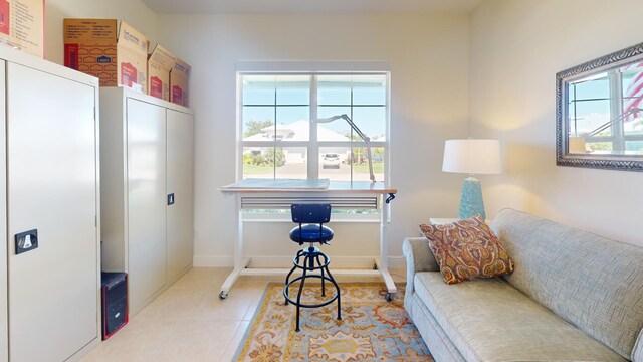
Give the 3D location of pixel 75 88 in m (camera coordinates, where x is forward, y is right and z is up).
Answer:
(1.75, -1.50, 0.56)

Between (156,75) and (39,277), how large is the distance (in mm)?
1856

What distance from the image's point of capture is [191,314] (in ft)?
7.55

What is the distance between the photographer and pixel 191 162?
3.17 metres

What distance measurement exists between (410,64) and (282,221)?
7.47ft

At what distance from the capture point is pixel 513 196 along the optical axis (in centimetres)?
249

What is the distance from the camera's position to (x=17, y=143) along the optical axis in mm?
1422

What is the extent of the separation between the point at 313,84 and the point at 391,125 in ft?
3.27

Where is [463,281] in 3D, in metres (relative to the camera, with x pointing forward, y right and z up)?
(1.81, 0.90, -0.63)

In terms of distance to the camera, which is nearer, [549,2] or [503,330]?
[503,330]

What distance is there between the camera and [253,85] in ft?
10.9

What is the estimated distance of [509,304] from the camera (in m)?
1.53

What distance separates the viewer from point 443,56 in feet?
10.4

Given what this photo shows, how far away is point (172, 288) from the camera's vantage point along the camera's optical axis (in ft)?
9.01

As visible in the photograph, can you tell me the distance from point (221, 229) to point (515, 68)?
10.8 ft

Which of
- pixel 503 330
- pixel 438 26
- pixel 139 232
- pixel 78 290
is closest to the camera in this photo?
pixel 503 330

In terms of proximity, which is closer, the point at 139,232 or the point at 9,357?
the point at 9,357

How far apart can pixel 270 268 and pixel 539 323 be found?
2394 mm

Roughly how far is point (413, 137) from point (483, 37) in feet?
3.90

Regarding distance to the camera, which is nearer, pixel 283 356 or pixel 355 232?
pixel 283 356

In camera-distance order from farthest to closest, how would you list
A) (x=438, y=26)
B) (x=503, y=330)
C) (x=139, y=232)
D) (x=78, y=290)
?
(x=438, y=26)
(x=139, y=232)
(x=78, y=290)
(x=503, y=330)

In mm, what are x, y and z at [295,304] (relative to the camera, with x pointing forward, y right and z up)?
(2141, -192, -922)

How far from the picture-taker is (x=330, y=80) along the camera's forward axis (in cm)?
330
